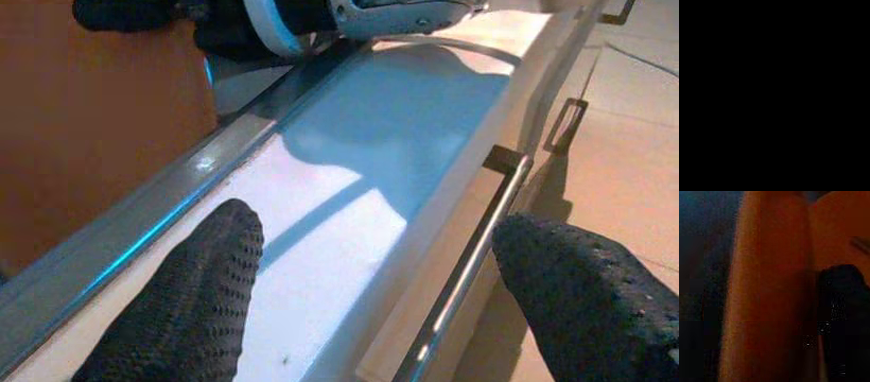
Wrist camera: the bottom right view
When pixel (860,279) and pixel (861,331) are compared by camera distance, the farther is pixel (860,279).
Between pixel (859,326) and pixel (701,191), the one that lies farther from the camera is pixel (701,191).
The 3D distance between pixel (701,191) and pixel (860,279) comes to 30.5cm.
